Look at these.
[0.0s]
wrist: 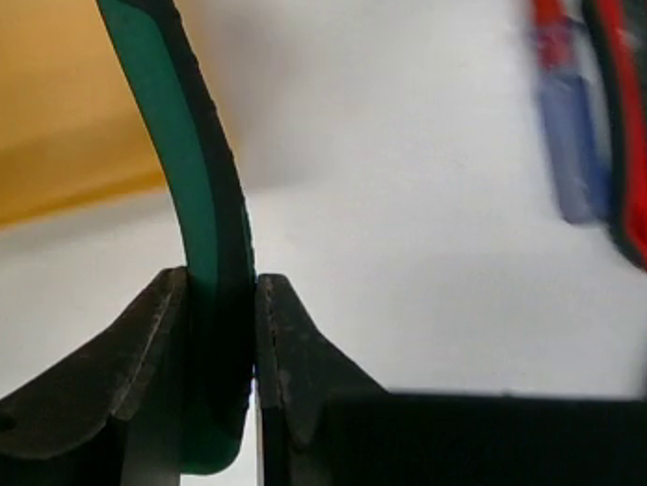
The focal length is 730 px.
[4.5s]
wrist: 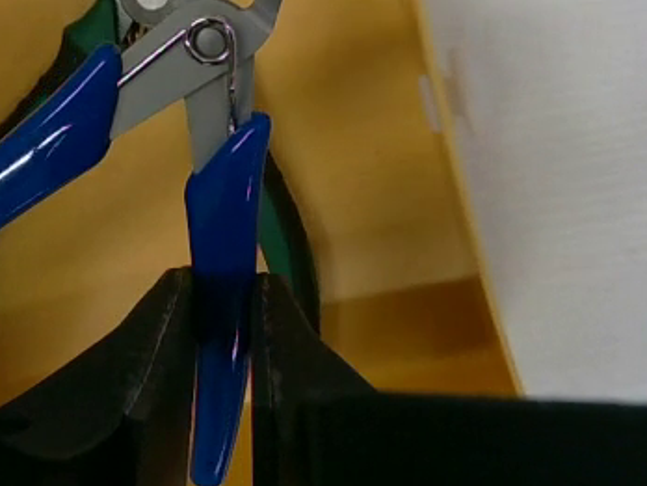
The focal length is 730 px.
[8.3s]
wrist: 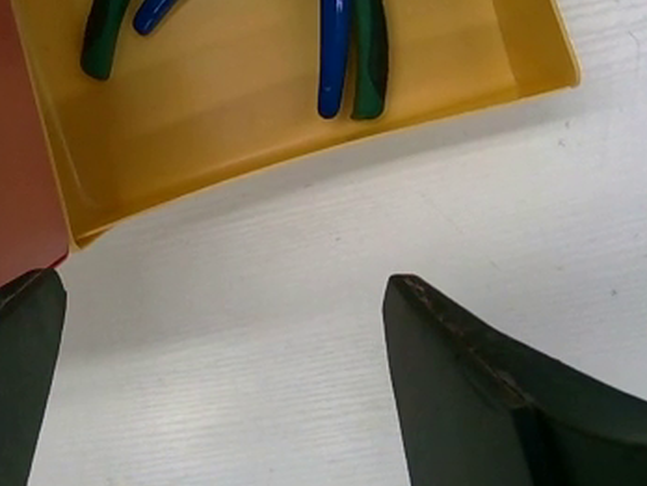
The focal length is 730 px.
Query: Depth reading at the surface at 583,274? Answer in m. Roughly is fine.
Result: That's 0.32 meters.
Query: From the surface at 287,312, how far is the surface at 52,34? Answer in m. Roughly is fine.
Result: Just about 0.16 meters.
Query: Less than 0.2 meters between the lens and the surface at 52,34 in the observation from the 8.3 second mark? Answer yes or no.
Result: no
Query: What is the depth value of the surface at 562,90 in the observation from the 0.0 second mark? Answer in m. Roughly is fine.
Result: Roughly 0.29 meters.
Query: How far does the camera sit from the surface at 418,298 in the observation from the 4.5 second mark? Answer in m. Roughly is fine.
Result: The camera is 0.23 meters from the surface at 418,298 in the observation from the 4.5 second mark.
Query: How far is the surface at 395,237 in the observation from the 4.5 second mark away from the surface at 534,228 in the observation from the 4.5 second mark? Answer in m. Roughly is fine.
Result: Around 0.04 meters, point to point.
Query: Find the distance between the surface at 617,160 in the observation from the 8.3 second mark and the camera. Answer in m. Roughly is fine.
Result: It's about 0.31 meters away.
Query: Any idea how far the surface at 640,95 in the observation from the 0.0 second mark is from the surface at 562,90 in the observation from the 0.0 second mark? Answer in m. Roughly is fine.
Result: ~0.03 meters
